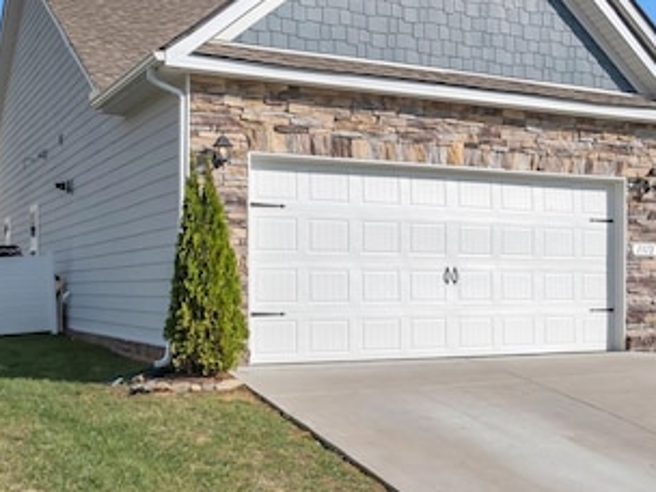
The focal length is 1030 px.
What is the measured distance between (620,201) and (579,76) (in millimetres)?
1730

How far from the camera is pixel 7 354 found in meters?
13.6

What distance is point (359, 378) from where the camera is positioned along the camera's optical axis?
1055cm

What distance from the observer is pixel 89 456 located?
25.1ft

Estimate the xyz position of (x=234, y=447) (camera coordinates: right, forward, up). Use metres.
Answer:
(-0.67, 7.92, -1.48)

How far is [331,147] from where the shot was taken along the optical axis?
1151 cm

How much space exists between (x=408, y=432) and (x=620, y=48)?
7.09m

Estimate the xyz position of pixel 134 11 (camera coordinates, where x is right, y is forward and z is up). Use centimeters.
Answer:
(-293, 1622, 360)

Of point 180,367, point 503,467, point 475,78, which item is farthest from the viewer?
point 475,78

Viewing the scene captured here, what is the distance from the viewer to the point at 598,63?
13294 millimetres

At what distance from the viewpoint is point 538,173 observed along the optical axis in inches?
496

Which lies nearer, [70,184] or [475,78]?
[475,78]

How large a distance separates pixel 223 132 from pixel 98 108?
9.30 ft

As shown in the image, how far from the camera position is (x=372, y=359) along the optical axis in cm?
1186

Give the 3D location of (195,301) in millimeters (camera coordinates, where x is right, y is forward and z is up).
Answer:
(-1260, 10329, -521)

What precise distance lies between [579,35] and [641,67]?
947 millimetres

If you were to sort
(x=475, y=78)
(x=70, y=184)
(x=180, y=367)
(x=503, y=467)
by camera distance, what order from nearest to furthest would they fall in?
(x=503, y=467) < (x=180, y=367) < (x=475, y=78) < (x=70, y=184)

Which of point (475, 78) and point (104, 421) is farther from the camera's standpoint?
point (475, 78)

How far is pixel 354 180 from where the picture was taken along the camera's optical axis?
11.8m

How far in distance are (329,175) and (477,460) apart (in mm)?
4718

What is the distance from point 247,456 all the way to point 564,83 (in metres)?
7.43

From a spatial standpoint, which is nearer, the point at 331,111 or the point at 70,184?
the point at 331,111

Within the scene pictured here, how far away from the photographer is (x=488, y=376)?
10.8m
